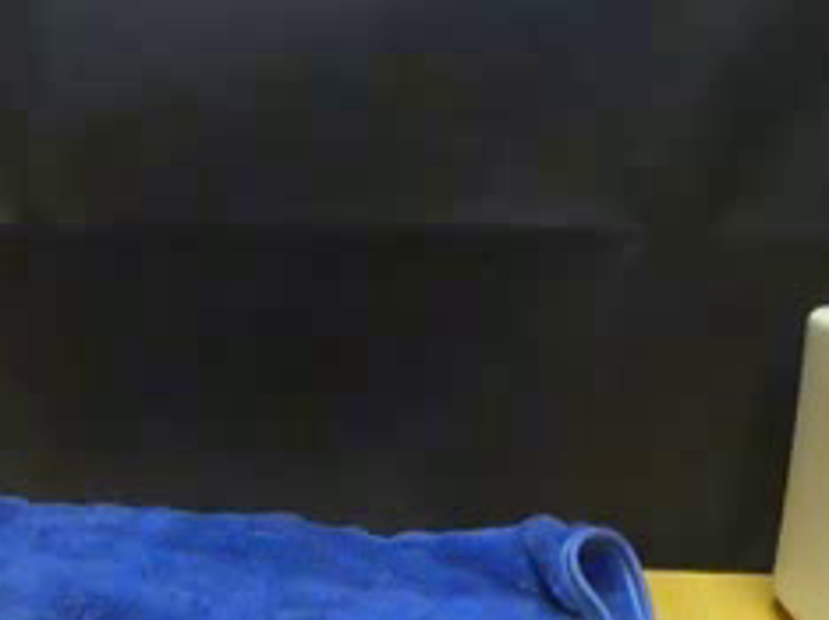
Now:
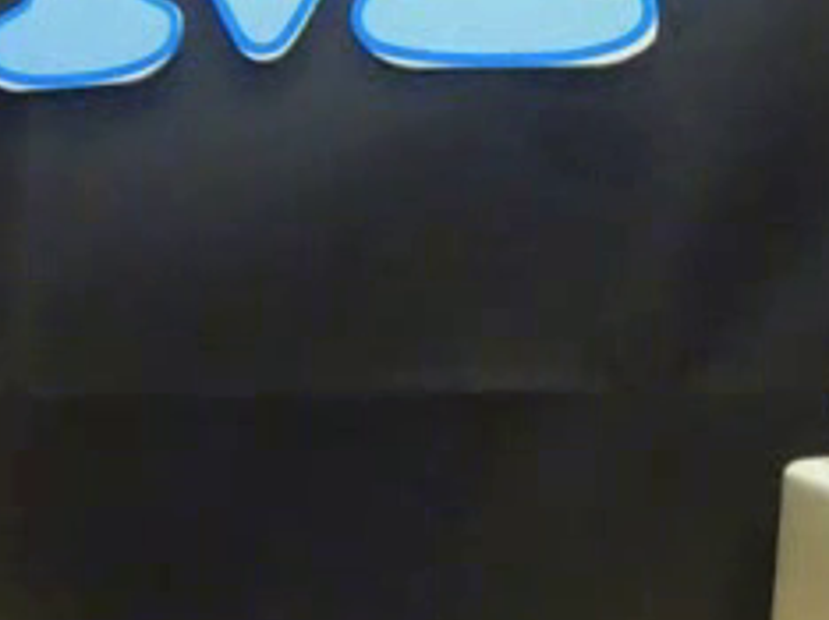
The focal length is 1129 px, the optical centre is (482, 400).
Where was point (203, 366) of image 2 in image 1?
[228, 204]
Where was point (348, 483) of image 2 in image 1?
[371, 323]
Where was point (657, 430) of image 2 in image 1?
[681, 275]
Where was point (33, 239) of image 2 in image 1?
[56, 75]
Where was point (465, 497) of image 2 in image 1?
[488, 340]
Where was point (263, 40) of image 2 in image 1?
out of view
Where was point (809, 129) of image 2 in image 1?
out of view
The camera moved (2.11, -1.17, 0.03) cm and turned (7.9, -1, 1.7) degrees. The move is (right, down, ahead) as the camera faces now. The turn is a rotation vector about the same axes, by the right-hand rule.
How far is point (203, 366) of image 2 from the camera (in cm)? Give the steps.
Same point in image 1: (228, 204)
Lens distortion: too large to triangulate
Estimated depth ≈ 54.9 cm
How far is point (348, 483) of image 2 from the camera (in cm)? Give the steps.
Same point in image 1: (371, 323)
Lens distortion: too large to triangulate
Estimated depth ≈ 55.7 cm
